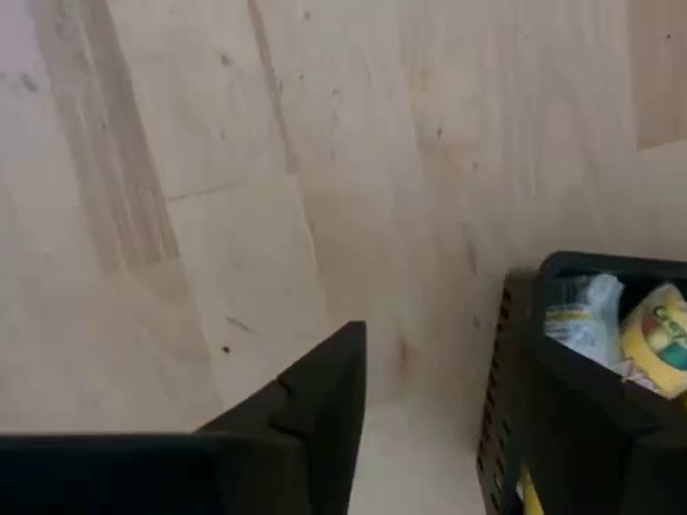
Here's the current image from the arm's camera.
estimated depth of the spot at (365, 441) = 19 cm.
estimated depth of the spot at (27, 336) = 17 cm.
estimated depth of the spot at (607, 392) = 7 cm.
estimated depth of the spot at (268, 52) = 16 cm.
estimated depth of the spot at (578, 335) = 14 cm.
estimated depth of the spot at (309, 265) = 18 cm.
